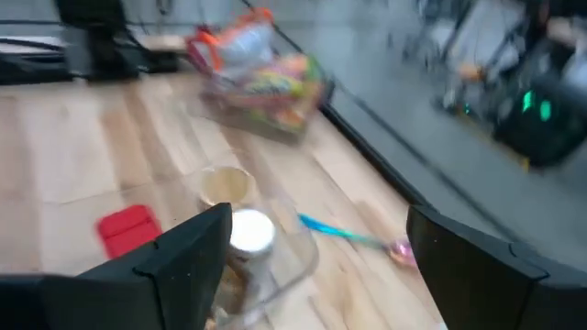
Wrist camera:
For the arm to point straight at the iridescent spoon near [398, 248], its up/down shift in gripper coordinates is 21.1 centimeters down.
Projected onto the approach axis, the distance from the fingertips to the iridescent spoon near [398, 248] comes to 27.0 centimeters.
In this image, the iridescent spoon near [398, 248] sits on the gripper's right.
